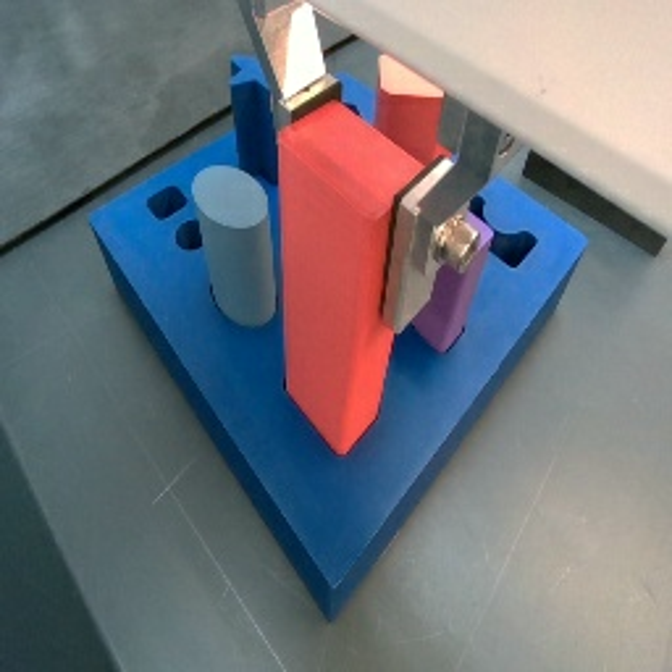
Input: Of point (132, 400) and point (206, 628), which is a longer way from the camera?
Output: point (132, 400)
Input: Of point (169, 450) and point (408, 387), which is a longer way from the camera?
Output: point (169, 450)
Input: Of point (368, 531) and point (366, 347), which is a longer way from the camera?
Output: point (368, 531)
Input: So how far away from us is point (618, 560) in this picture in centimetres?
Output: 21.5
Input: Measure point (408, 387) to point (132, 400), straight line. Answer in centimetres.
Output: 17.0
